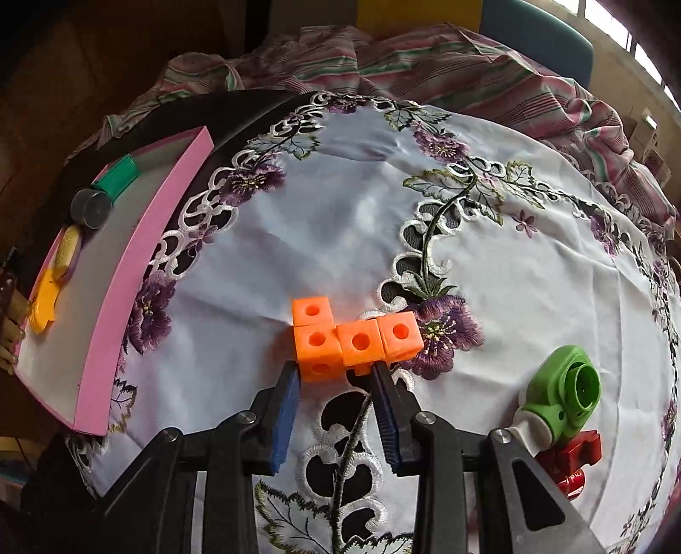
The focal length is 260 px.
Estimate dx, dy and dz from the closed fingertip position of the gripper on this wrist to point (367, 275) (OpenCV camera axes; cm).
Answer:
(2.0, -5.0, 3.3)

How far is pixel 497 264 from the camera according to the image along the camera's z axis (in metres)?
0.17

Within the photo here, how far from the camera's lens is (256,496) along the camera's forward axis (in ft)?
0.34

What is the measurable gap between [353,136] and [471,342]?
22.5 cm

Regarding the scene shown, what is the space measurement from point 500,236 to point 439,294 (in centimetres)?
8.6

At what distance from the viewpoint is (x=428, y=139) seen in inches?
9.22

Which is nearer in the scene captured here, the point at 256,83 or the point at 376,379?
the point at 376,379

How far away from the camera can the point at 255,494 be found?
4.11 inches

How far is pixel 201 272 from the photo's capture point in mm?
164

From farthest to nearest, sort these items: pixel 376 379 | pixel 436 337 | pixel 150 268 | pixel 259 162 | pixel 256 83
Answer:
pixel 256 83, pixel 259 162, pixel 150 268, pixel 436 337, pixel 376 379

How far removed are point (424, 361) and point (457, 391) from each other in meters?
0.03

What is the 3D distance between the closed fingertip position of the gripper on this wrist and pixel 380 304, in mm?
49

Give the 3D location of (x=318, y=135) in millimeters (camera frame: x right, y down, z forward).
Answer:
(-17, -170, 236)

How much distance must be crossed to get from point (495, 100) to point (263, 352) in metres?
0.52

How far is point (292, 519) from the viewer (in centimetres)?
9.8

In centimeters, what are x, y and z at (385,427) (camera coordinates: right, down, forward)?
(1.8, 4.6, 8.3)

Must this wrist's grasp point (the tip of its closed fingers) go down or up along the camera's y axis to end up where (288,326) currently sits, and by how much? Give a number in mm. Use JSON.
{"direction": "up", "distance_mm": 20}

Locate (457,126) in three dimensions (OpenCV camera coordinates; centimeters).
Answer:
(15.3, -21.2, 24.7)

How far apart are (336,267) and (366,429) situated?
0.10m

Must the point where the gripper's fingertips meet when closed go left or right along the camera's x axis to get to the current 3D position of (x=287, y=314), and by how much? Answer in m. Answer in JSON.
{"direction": "left", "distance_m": 0.028}

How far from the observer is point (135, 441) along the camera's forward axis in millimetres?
110

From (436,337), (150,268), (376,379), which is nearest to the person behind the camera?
(376,379)

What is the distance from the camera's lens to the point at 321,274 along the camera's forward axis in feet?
0.53

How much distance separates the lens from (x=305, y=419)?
0.12 metres

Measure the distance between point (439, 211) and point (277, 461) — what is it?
0.641 ft

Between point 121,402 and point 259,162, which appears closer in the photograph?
point 121,402
